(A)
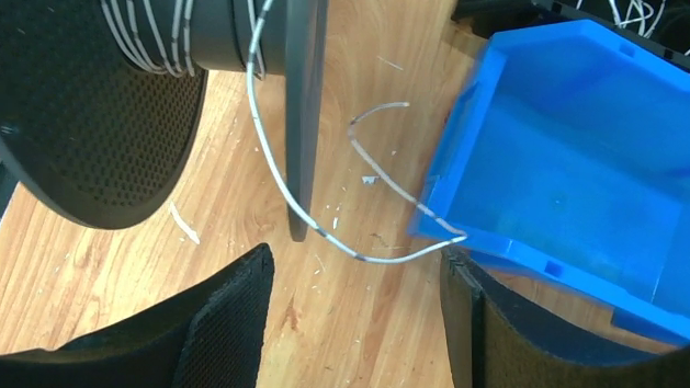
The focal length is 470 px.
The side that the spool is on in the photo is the left.
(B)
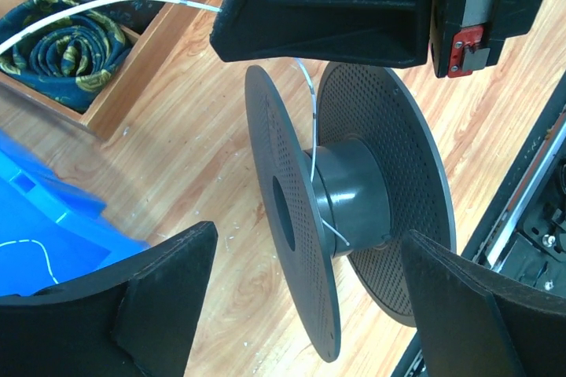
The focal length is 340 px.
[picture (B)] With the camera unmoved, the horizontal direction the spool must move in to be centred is left.
